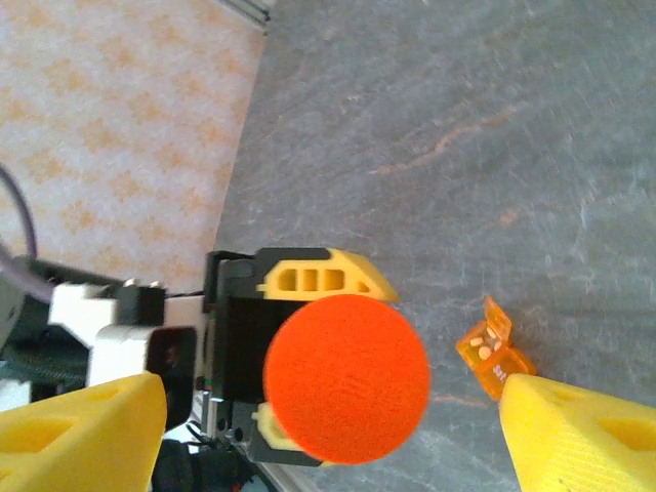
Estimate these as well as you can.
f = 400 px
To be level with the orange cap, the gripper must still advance 2 centimeters.
